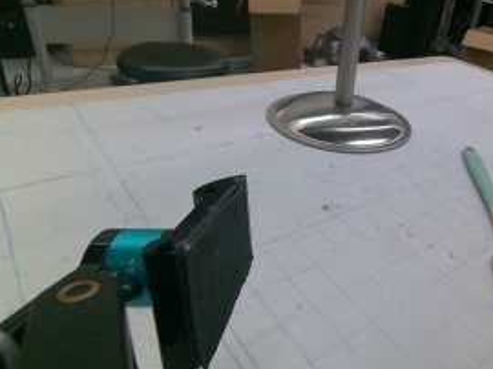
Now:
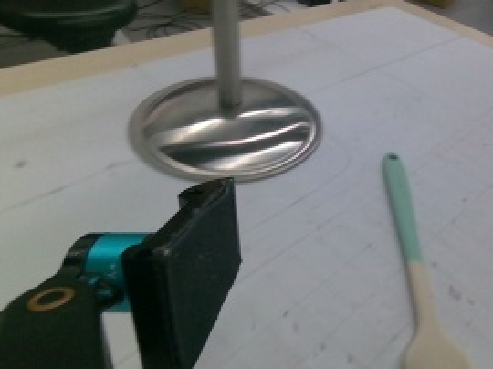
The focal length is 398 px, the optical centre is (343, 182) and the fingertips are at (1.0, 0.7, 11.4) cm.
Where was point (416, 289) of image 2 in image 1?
out of view
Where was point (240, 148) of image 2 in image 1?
[351, 133]
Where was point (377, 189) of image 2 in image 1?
[459, 167]
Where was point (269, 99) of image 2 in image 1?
[371, 106]
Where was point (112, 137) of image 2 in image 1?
[257, 119]
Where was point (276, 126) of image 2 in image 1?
[377, 124]
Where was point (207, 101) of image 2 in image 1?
[326, 101]
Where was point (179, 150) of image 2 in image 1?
[307, 131]
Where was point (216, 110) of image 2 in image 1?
[333, 108]
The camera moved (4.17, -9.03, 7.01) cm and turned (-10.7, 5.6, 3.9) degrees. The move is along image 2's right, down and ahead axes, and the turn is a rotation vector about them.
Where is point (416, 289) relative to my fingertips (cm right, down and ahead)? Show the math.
Match in image 1: out of view, so can't triangulate
Depth ≈ 22.3 cm
Right of the camera = (x − centre x) × depth ÷ focal length = (416 − 343) × 22.3 ÷ 398 = 4.1 cm
Down from the camera = (y − centre y) × depth ÷ focal length = (289 − 182) × 22.3 ÷ 398 = 6.0 cm
From the fingertips = (right, down, depth) − fingertips = (4.1, 6.0, 22.3) − (1.0, 0.7, 11.4) = (3.1, 5.3, 10.9) cm
Would the fingertips close on that exact spot? no
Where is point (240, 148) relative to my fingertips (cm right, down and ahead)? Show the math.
Match in image 1: (351, 133)
Lens distortion: small
With the camera's turn undone = (351, 133) rotated by (10.7, -5.6, -3.9) degrees = (305, 55)
Parallax in y = 55 − 148 = -93 px
Pixels from centre = 55 − 182 = -127 px
Depth = (focal length × move down − pixels from centre × move ahead) ÷ parallax = (398 × (-9.03) − (-127) × 7.01) ÷ (-93) = (-3593.94 − (-890.27)) ÷ (-93) = -2703.67 ÷ (-93) = 29.1 cm
Right of the camera = (x − centre x) × depth ÷ focal length = (240 − 343) × 29.1 ÷ 398 = -7.5 cm
Down from the camera = (y − centre y) × depth ÷ focal length = (148 − 182) × 29.1 ÷ 398 = -2.5 cm
From the fingertips = (right, down, depth) − fingertips = (-7.5, -2.5, 29.1) − (1.0, 0.7, 11.4) = (-8.5, -3.2, 17.7) cm
Would the fingertips close on that exact spot? no
